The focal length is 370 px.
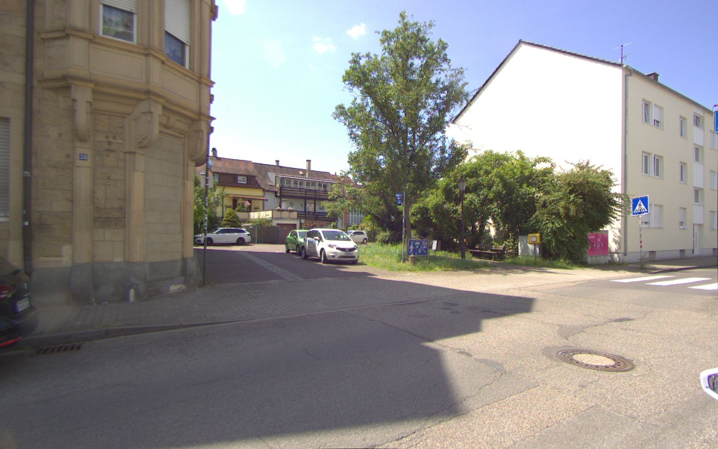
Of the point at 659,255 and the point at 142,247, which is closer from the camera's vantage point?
the point at 142,247

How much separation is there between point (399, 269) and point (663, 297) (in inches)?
294

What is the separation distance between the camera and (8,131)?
6.61 m

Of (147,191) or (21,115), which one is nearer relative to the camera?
(21,115)

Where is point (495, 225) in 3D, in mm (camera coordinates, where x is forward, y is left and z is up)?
(20690, -7523, 78)

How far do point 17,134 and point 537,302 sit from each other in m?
10.5

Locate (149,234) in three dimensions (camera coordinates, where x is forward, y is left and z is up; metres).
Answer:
(8.07, 4.65, -0.15)

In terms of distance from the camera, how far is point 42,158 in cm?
686

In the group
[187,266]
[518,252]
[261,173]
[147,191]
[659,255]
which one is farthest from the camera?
[261,173]

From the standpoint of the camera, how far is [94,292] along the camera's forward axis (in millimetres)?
7264

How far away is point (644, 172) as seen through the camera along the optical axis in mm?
20535

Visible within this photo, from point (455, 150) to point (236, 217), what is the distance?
76.4ft

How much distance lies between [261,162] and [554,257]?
131ft

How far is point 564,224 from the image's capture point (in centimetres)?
1703

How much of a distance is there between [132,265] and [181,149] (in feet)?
9.56

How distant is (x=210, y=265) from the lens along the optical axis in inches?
513

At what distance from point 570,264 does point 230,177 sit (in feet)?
121

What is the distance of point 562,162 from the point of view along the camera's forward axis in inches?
835

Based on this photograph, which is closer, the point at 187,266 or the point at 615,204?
the point at 187,266

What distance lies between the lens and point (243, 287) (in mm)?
9055

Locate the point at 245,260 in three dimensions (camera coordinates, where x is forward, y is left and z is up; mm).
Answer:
(15476, 4909, -1335)

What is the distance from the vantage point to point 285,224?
128ft

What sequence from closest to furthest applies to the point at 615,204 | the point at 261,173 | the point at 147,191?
the point at 147,191, the point at 615,204, the point at 261,173
